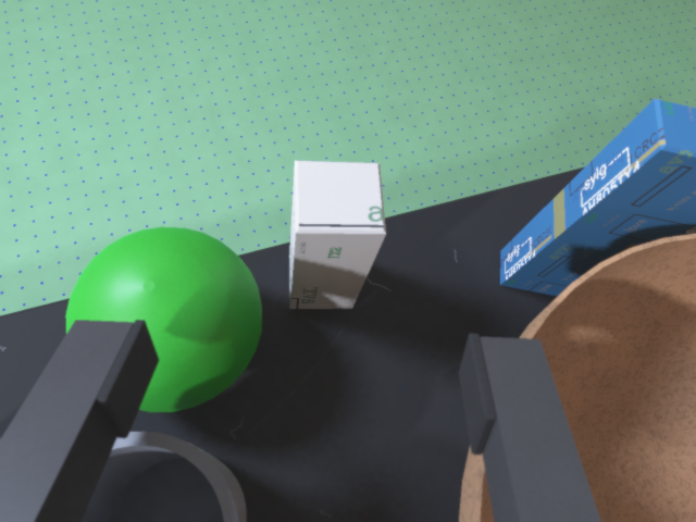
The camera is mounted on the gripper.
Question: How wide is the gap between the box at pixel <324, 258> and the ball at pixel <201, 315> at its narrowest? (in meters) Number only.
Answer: 0.011

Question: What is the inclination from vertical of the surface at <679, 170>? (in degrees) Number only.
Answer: 0

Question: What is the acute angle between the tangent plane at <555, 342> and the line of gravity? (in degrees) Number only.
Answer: 32

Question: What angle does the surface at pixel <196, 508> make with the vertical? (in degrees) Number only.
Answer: 90

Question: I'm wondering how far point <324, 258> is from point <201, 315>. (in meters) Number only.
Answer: 0.038

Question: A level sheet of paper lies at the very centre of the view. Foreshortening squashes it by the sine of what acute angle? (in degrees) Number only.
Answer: 66

